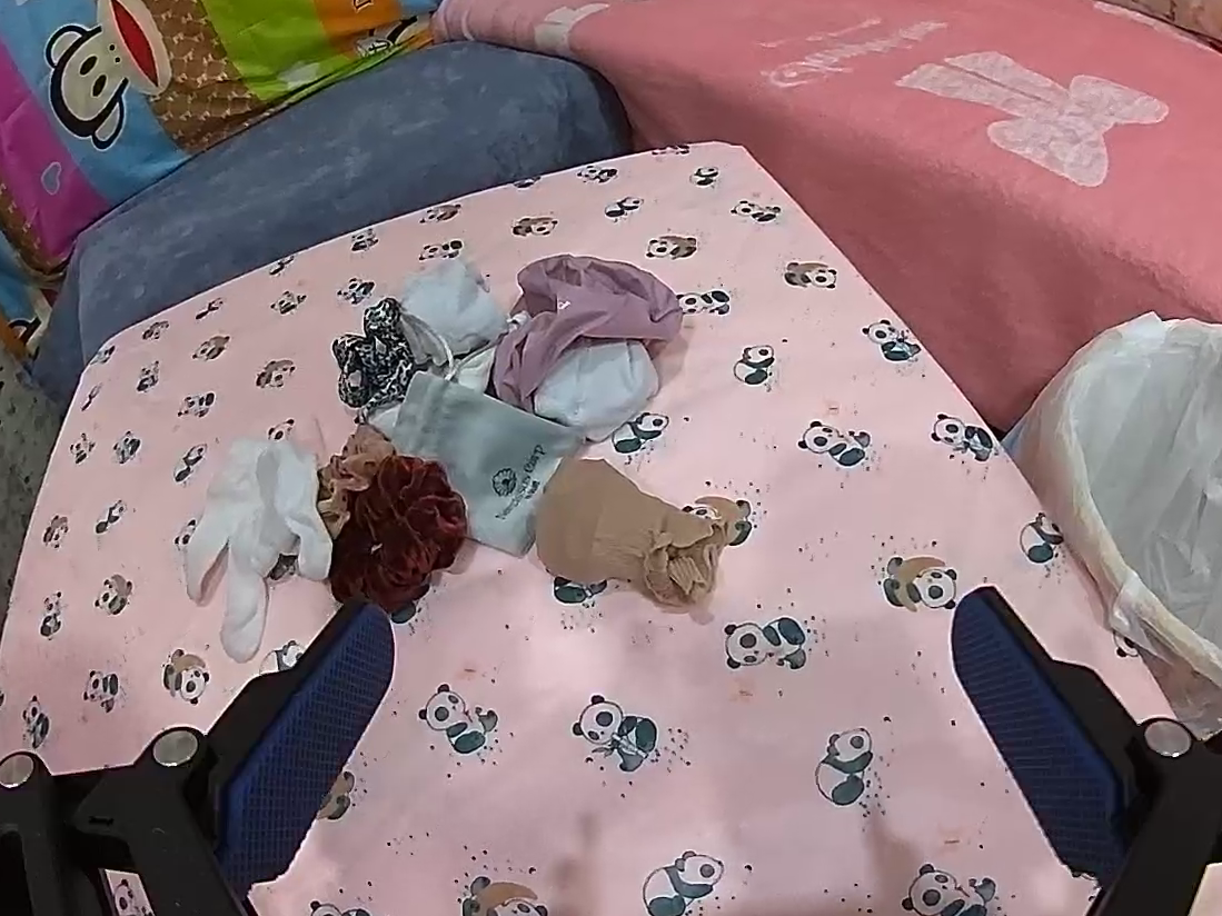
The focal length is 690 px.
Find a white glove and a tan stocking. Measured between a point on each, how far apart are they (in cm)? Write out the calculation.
White glove: pixel (251, 535), depth ~ 30.9 cm
Tan stocking: pixel (631, 547), depth ~ 28.4 cm
Offset in the image plane ~ 20.6 cm
Depth offset = 30.9 - 28.4 = 2.5 cm
Total distance = sqrt(offset in the image plane**2 + depth offset**2) = sqrt(20.6**2 + 2.5**2) = 20.8 cm
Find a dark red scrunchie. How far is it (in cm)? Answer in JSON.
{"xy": [396, 529], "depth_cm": 30.0}
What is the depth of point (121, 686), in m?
0.268
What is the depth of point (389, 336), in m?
0.375
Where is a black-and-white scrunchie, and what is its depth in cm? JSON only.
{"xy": [369, 364], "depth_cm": 36.8}
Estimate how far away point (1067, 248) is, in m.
0.425
